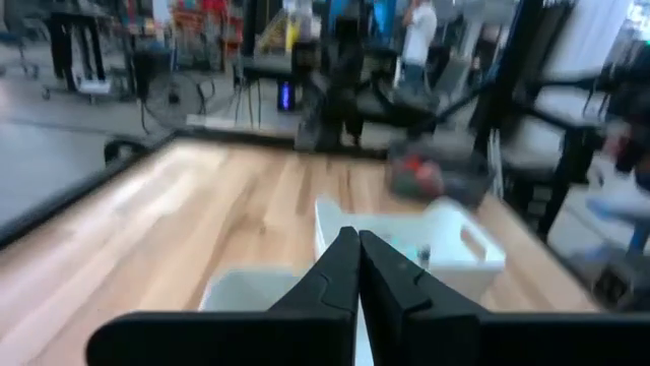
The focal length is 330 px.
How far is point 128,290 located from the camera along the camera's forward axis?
342mm

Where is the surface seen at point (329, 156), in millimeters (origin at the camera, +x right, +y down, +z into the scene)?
(4, -69, 752)

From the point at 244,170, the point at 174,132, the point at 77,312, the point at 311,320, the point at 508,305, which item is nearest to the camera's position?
the point at 311,320

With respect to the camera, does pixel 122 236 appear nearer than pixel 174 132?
Yes

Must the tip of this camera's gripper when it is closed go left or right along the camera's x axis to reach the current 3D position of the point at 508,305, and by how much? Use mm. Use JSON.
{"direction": "right", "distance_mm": 203}

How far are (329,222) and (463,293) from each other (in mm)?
179

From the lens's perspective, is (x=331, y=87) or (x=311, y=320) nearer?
(x=311, y=320)

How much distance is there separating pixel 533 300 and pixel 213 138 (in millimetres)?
675

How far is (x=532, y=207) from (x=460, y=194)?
0.403 metres

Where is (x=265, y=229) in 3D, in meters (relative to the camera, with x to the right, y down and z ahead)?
(-0.089, 0.061, 0.467)

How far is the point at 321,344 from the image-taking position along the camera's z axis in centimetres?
3.6

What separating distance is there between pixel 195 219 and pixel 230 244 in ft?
0.260

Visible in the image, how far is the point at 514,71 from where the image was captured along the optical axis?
2.260 ft

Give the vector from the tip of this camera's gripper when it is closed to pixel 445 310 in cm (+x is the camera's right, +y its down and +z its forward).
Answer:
(1.1, 0.3, -5.2)

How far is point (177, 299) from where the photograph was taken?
1.112 feet

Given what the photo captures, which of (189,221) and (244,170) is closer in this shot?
(189,221)

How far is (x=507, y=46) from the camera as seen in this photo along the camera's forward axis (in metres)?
0.670

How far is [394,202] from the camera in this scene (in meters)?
0.606

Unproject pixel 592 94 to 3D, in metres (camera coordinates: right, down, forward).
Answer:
(0.622, -0.217, 0.765)

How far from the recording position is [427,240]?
481mm

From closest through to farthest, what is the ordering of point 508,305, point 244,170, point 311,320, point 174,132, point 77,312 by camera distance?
1. point 311,320
2. point 77,312
3. point 508,305
4. point 244,170
5. point 174,132

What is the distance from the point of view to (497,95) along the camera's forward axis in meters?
0.720

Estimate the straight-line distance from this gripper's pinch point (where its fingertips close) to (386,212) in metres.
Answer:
0.468

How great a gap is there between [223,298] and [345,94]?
1.812 feet

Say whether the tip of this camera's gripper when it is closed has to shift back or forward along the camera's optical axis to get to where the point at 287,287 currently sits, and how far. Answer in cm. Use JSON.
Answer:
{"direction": "forward", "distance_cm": 18.1}

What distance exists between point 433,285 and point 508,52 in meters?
0.761

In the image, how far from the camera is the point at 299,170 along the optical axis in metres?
0.661
